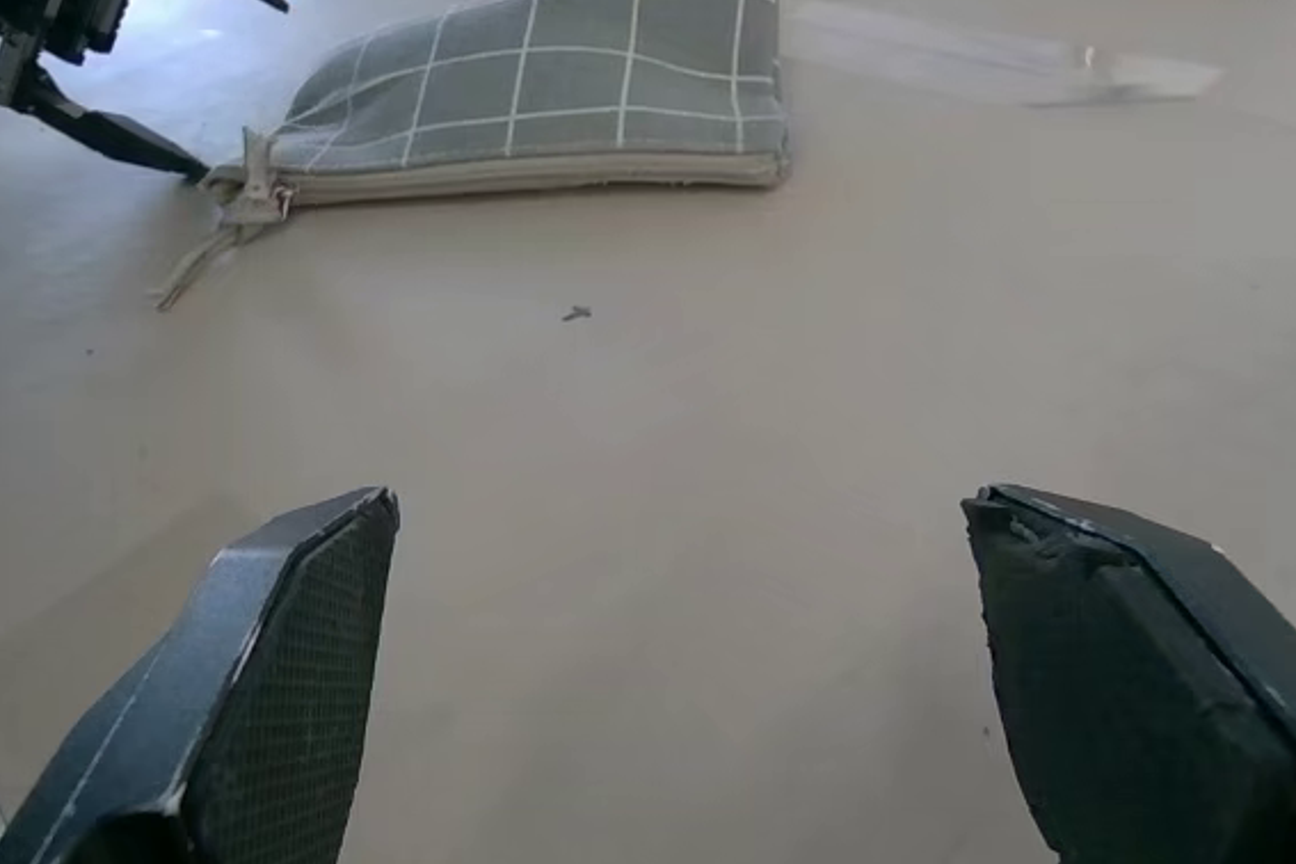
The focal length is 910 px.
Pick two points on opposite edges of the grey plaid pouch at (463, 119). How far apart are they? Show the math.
Real size ≈ 21.4 cm
Edge pixels: (218, 168), (778, 57)
Size in the image = √((778 − 218)² + (168 − 57)²) = 571 px
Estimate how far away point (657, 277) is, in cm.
27.1
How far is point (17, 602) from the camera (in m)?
0.22
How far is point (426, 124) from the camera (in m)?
0.32
